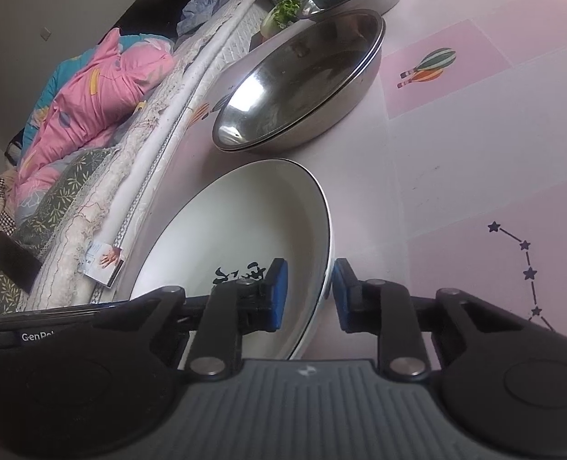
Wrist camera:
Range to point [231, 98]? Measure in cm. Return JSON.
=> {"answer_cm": 35.7}
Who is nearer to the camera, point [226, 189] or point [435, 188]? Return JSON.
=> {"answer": "point [435, 188]"}
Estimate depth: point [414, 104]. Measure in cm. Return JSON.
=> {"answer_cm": 21.6}
